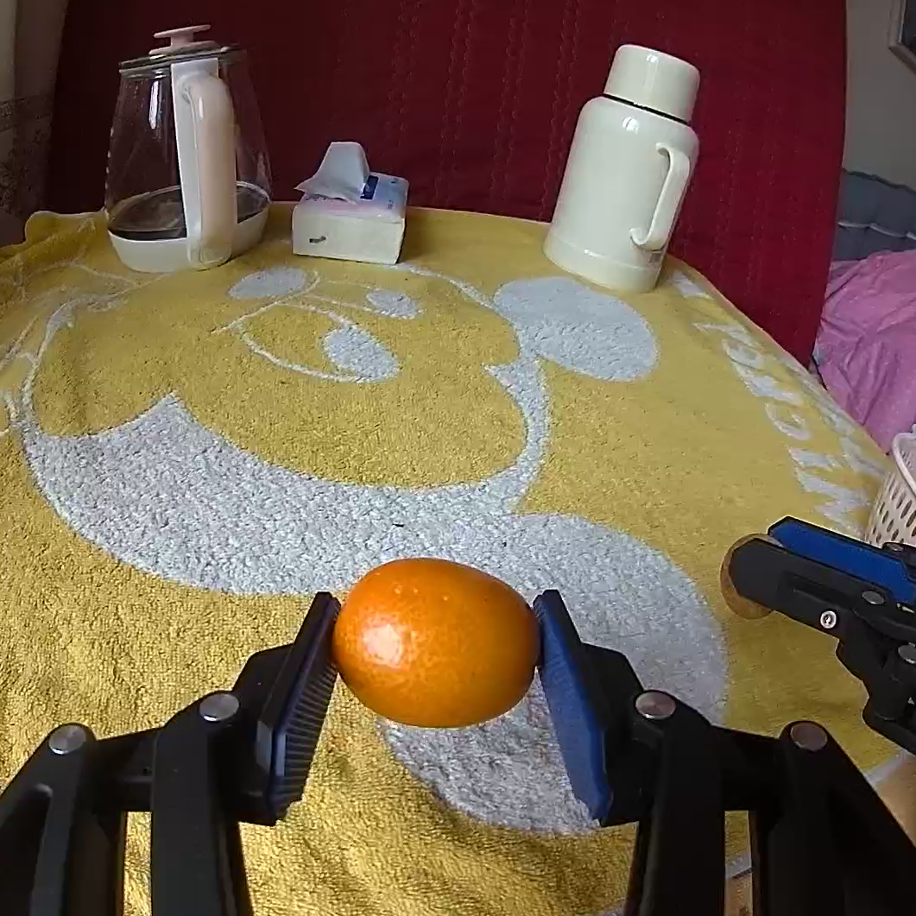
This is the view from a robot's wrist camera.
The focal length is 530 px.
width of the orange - 4.3cm
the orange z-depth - 9.8cm
